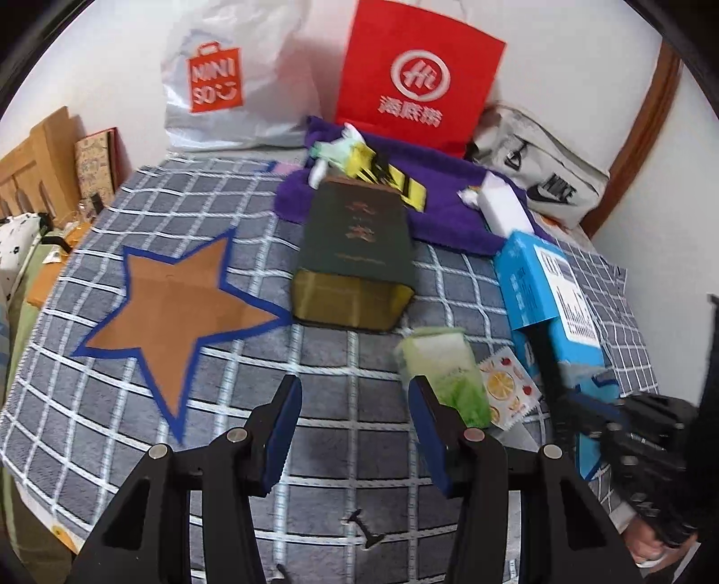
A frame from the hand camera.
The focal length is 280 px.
Operator: Where along the depth axis is the blue box located at column 544, row 283, counting from the camera?
(A) 21.4 cm (B) 35.0 cm
Robot: (A)
Operator: Which of the dark green box located at column 355, row 243 and the grey Nike bag located at column 548, row 180 is at the front, depth-wise?
(A) the grey Nike bag (B) the dark green box
Robot: (B)
Operator: Who is nearer to the camera, the fruit-print pack located at column 508, row 387 or the purple towel located at column 450, row 211?
(A) the fruit-print pack (B) the purple towel
Robot: (A)
Operator: depth from camera for the green pack located at column 445, row 373
(A) 17.6 cm (B) 33.0 cm (C) 9.4 cm (D) 61.9 cm
Robot: (A)
Operator: How far does the camera sit from the blanket located at column 342, row 360?
(A) 71.8 cm (B) 19.7 cm (C) 37.7 cm (D) 137.0 cm
Robot: (B)
Operator: Find the real distance, not the image one, between the green pack located at column 445, row 373 and the fruit-print pack located at column 508, row 387.
(A) 11.5 cm (B) 7.4 cm (C) 17.8 cm (D) 27.6 cm
Robot: (B)
